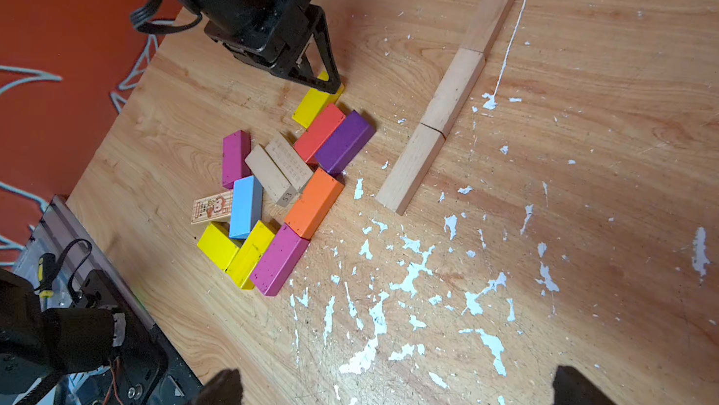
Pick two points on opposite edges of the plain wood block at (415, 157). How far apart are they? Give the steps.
Physical span ≈ 7.5 cm
Endpoints: (387, 208), (432, 129)
Apparent span = √((432 − 387)² + (208 − 129)²) = 91 px
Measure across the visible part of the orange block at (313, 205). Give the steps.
Physical span ≈ 6.0 cm
Endpoints: (295, 232), (332, 177)
Apparent span = √((332 − 295)² + (232 − 177)²) = 66 px
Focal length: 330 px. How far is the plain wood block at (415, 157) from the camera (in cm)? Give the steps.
Distance from the camera = focal length × physical span / apparent span = 330 × 7.5 / 91 = 27.2 cm
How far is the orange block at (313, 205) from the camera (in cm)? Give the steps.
Distance from the camera = focal length × physical span / apparent span = 330 × 6.0 / 66 = 30.0 cm
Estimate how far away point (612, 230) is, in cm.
22.9
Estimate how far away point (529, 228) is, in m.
0.250
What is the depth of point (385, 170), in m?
0.314
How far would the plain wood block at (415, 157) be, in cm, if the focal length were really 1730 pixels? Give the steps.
Distance from the camera = focal length × physical span / apparent span = 1730 × 7.5 / 91 = 142.6 cm
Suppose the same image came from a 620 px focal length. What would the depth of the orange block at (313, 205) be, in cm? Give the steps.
Distance from the camera = focal length × physical span / apparent span = 620 × 6.0 / 66 = 56.4 cm
